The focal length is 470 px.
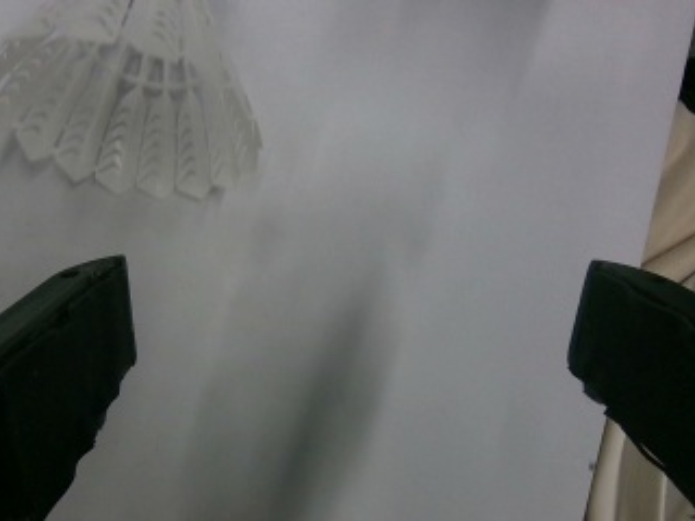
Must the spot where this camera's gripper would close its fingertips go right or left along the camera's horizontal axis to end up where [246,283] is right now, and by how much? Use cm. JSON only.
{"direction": "left", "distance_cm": 3.1}

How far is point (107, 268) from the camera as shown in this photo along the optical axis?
8.2 centimetres

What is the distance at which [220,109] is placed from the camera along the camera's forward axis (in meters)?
0.146

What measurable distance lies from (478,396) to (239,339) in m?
0.081

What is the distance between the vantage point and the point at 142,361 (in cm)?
13.6

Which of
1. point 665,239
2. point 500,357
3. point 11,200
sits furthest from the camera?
point 665,239

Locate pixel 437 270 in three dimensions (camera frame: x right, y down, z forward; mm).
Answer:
(29, 3, 159)

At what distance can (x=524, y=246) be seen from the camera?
167 mm

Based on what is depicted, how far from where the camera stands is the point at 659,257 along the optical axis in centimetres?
23.5

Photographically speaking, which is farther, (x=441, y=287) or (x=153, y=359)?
(x=441, y=287)

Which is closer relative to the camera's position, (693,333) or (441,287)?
(693,333)

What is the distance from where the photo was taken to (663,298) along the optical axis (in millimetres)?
77

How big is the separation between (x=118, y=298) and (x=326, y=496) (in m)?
0.097

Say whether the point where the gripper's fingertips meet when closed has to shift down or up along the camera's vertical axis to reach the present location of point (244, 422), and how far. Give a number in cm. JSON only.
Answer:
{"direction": "down", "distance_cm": 4.2}

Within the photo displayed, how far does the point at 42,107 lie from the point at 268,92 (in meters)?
0.068

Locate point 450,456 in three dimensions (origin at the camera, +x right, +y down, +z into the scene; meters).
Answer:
(0.033, 0.064, 0.156)

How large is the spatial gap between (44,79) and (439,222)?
131mm

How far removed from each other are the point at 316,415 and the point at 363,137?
9.1 cm

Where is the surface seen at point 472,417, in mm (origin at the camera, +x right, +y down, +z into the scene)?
(41, 52, 159)

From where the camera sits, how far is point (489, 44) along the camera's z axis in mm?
169

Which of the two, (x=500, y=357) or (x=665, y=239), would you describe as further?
(x=665, y=239)

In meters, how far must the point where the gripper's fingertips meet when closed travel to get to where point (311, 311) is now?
0.037

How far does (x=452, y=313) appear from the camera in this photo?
15.9cm

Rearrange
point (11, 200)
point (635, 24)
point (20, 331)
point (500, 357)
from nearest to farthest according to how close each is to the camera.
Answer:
point (20, 331)
point (11, 200)
point (500, 357)
point (635, 24)

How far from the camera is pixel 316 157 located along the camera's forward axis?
0.152 meters

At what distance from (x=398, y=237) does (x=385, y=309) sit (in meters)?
0.024

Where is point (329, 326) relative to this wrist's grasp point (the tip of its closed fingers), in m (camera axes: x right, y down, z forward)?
(-0.006, 0.013, 0.036)
